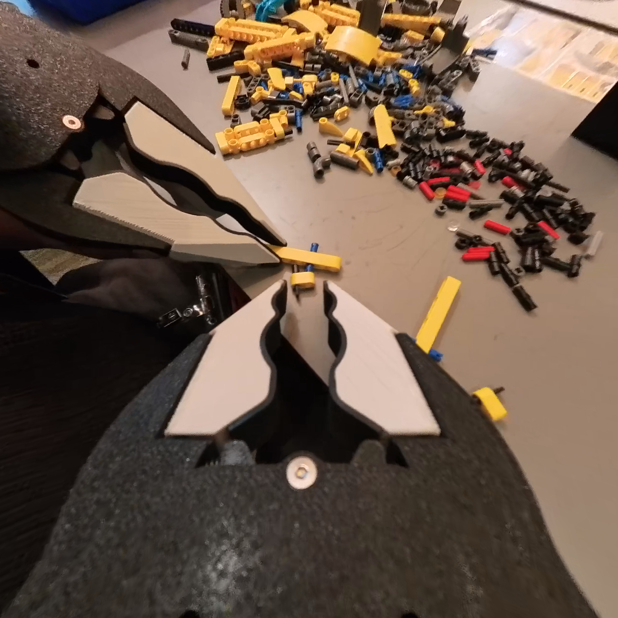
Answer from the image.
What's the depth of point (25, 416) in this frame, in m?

0.12

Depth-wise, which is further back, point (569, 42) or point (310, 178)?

point (569, 42)

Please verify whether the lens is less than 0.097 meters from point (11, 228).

No.

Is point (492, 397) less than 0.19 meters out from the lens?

Yes.

